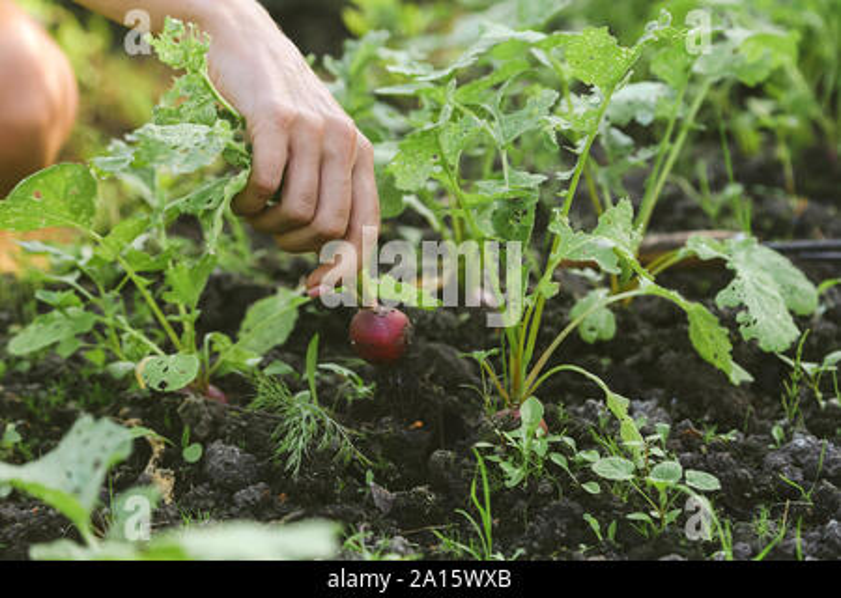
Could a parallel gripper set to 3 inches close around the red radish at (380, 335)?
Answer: Yes.
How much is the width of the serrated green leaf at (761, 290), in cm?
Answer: Looks like 3.7 centimeters.
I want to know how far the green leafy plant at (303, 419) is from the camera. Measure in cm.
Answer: I'd estimate 63.8 centimeters.
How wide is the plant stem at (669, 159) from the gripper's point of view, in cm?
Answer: Around 0.5 centimeters, I'd say.
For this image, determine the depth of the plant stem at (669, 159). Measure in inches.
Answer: Its depth is about 31.5 inches.
